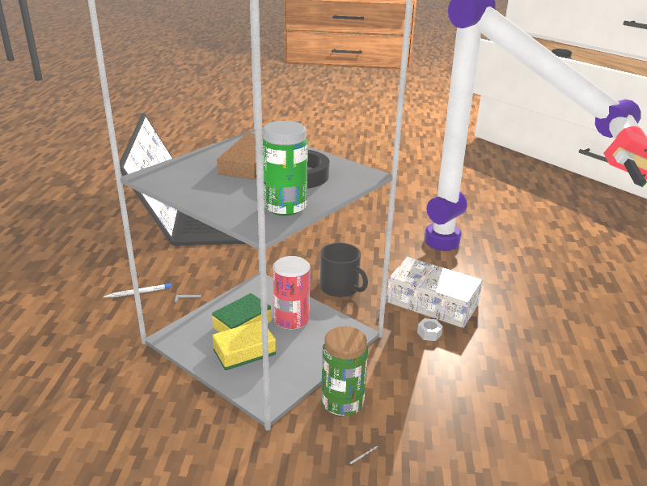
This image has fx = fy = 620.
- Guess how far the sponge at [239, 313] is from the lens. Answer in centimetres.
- around 111.0 centimeters
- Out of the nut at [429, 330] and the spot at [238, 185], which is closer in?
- the spot at [238, 185]
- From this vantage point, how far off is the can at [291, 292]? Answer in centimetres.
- around 108.5 centimeters
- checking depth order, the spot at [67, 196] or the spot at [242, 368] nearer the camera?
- the spot at [242, 368]
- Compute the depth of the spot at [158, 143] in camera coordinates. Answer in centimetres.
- around 157.3 centimeters
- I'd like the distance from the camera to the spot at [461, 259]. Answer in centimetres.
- around 137.2 centimeters
